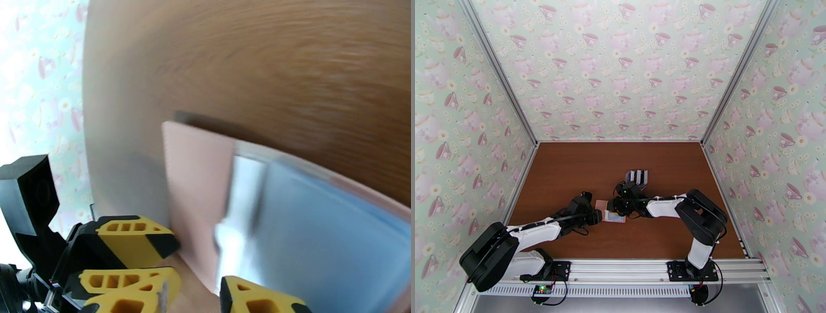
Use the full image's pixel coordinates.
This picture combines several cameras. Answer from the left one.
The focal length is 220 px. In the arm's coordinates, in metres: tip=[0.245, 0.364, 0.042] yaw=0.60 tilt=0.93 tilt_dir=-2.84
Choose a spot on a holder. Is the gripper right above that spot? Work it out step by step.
Holder: pixel (197, 179)
Going straight down, the gripper lands at: (247, 256)
Error right in the picture ≈ -0.039 m
Error up in the picture ≈ 0.033 m
Picture right, in the arm's axes = (cos(yaw), sin(yaw)) = (cos(0.60), sin(0.60)) = (0.825, 0.565)
Picture up, in the arm's axes = (-sin(yaw), cos(yaw)) = (-0.565, 0.825)
Move = error right × picture right + error up × picture up = -0.039 × (0.825, 0.565) + 0.033 × (-0.565, 0.825) = (-0.051, 0.005) m
Target = tip + move = (0.245, 0.364) + (-0.051, 0.005) = (0.194, 0.369) m
Length of the move = √((-0.051)² + 0.005²) = 0.051 m
Lined up (within 0.02 m)? 0.051 ≥ 0.02, so no
